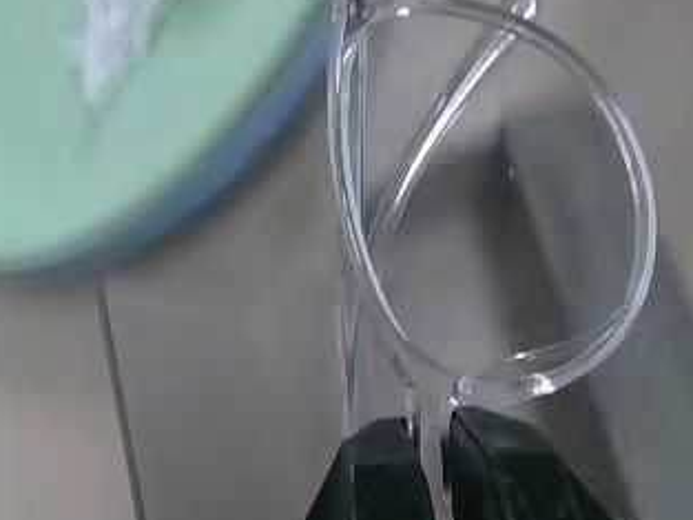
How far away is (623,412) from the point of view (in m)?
0.14

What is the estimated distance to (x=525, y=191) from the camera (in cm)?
16.6

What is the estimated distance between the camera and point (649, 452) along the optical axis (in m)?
0.14

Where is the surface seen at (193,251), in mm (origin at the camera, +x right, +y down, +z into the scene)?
(-38, -2, 219)

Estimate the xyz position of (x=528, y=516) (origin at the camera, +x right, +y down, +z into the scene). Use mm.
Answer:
(15, 22, 72)

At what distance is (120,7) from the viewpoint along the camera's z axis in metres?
0.27

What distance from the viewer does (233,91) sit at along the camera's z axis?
0.21m

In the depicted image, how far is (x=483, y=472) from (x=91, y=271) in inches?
7.05

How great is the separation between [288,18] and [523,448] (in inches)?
6.06

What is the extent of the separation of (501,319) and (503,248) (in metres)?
0.01

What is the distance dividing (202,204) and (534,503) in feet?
0.53

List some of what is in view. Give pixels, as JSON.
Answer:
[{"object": "glasses", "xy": [485, 200]}]

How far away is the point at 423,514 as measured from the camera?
7.4cm

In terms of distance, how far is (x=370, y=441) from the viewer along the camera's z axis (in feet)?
0.28

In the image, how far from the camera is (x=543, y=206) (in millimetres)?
163
